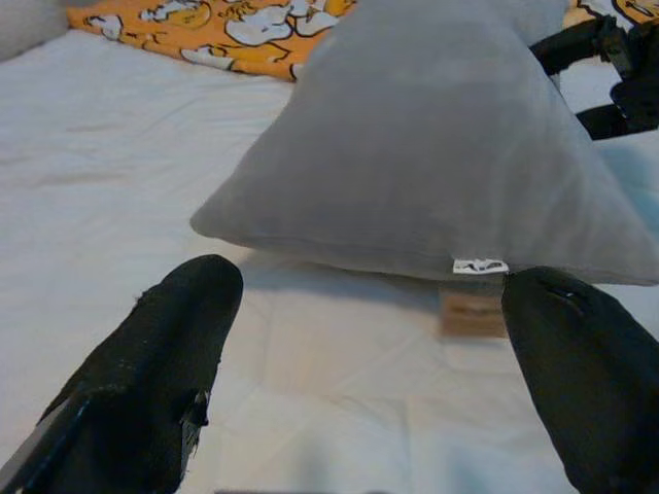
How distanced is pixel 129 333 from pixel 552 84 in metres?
0.266

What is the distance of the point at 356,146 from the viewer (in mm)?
251

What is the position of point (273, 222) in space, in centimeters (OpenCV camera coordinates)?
(-4.1, -1.9, 27.5)

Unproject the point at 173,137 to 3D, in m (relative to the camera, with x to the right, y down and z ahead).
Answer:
(-0.209, -0.147, 0.539)

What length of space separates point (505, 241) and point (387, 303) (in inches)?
4.63

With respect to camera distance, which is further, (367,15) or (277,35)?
(277,35)

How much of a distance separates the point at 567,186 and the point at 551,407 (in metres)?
0.176

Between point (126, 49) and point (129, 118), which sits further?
point (126, 49)

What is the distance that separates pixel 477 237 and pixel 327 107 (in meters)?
0.125

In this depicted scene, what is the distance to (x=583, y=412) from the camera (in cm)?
7.2

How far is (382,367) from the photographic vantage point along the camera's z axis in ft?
0.947

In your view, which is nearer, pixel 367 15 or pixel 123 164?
pixel 367 15

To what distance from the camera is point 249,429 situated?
10.51 inches

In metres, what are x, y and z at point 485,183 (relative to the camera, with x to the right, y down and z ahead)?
(0.082, -0.037, 0.229)

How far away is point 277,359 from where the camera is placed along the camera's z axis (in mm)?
299

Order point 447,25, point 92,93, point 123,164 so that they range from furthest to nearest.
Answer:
1. point 92,93
2. point 123,164
3. point 447,25

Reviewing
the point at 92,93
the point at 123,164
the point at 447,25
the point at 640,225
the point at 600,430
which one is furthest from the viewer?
the point at 92,93

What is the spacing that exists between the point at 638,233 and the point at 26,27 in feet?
3.581

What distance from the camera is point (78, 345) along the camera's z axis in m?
0.326

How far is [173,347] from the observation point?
0.222ft

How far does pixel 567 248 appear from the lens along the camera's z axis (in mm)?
224

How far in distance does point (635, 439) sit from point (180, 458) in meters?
0.072

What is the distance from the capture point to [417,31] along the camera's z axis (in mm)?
291
